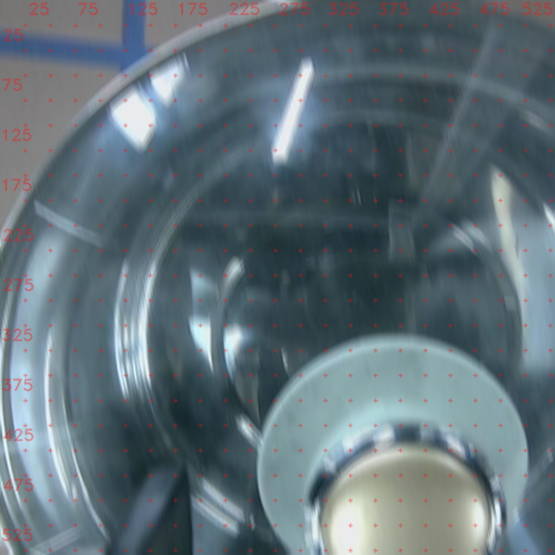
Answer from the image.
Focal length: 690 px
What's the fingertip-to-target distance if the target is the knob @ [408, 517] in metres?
0.014
